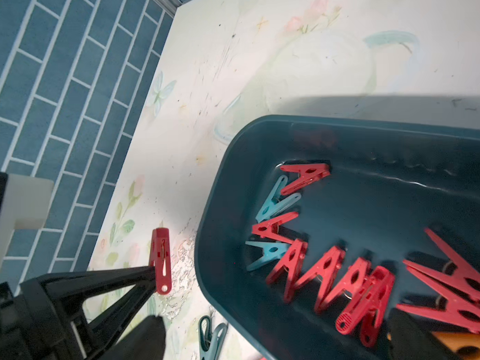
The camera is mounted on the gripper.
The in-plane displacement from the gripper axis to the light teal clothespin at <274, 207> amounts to 0.4 centimeters right and 4.1 centimeters down.
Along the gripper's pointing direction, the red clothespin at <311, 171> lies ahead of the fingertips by 16.4 centimeters.
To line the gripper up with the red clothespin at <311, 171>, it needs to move 4.2 centimeters right.
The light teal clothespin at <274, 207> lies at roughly 25.4 centimeters from the camera.
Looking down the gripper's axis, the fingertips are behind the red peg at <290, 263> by 11.0 centimeters.
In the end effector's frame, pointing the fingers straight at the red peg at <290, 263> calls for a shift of 1.9 centimeters right and 7.2 centimeters down.
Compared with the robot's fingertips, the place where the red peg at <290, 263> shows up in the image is higher.
